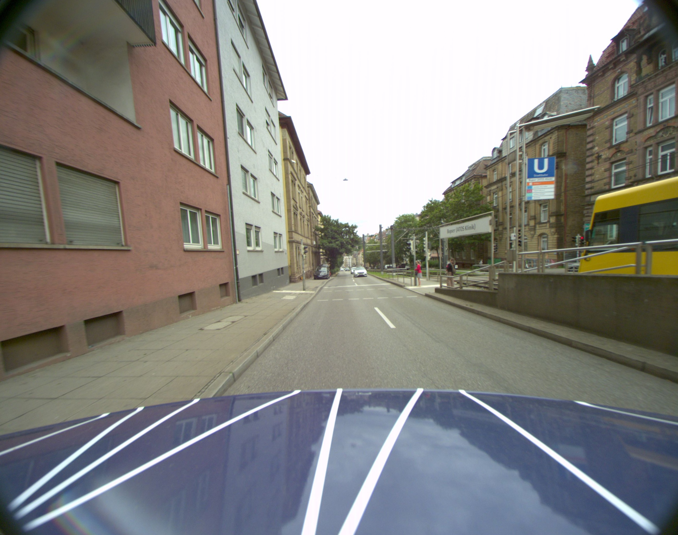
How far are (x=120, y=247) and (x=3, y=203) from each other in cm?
171

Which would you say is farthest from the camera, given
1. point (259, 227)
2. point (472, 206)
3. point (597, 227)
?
point (472, 206)

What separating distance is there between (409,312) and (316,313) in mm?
3403

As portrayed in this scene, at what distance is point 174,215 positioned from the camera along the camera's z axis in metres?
6.48

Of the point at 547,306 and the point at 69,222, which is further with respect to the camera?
the point at 547,306

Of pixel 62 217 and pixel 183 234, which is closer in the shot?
pixel 62 217

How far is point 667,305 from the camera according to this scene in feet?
10.6

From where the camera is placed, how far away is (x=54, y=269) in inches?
146

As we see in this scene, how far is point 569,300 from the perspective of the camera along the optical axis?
15.2 feet

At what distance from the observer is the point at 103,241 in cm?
457

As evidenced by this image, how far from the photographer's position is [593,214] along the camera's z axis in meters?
7.16

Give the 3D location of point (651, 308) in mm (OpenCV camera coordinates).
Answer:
(4472, 557, 3423)

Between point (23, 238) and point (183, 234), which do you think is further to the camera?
point (183, 234)

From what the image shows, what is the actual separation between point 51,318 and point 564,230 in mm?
37131

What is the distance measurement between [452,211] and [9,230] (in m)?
42.1

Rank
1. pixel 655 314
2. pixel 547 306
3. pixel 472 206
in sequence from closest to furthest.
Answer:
pixel 655 314 → pixel 547 306 → pixel 472 206

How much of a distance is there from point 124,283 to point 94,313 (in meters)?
0.80

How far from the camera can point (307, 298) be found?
41.7ft

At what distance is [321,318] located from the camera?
26.1 ft

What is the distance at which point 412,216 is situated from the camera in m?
59.3

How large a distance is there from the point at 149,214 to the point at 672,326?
31.2 ft

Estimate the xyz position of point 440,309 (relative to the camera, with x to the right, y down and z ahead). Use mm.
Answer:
(3700, 1450, 8815)

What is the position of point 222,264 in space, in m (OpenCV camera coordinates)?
(-4.43, -0.21, 8.94)
